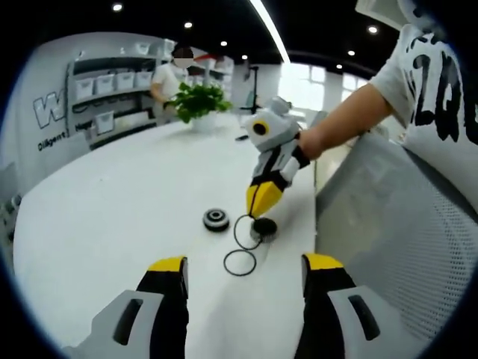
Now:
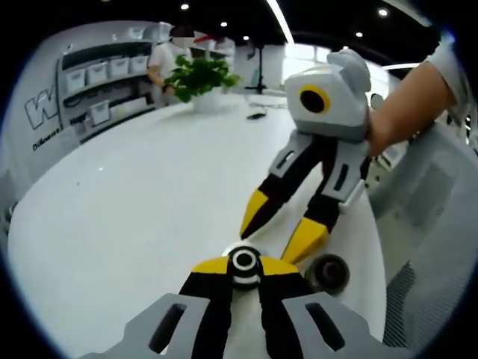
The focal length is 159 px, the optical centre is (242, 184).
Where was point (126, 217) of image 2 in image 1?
[147, 200]
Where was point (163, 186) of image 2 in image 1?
[172, 184]
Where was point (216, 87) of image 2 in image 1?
[212, 111]
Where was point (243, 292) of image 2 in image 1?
[214, 234]
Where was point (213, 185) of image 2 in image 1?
[205, 184]
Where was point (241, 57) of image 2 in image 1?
[239, 76]
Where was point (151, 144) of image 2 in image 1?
[160, 157]
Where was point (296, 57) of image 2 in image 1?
[291, 77]
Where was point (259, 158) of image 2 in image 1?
[237, 169]
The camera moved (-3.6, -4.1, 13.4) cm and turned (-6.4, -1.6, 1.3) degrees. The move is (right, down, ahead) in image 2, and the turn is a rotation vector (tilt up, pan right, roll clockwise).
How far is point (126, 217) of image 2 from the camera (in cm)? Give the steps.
In image 1: (147, 200)
Lens distortion: too large to triangulate
Depth by eye: about 17.6 cm
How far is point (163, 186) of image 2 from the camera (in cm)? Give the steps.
In image 1: (172, 184)
Lens distortion: too large to triangulate
Depth by eye: about 23.3 cm
